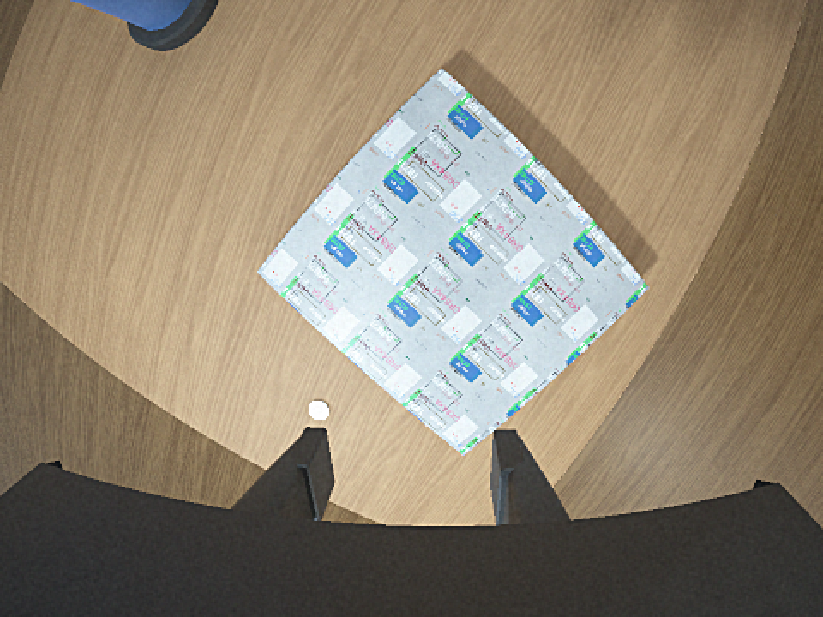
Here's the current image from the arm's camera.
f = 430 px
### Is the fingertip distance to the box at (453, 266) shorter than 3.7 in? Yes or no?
No.

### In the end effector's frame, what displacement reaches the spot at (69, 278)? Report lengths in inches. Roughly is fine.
15 in left, 0 in up and 9 in forward in the hand's frame.

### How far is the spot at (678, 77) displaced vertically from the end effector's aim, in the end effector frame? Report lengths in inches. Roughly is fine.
Shift 7 in up to line up.

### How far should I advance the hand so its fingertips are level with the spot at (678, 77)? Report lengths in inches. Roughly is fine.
9 in more.

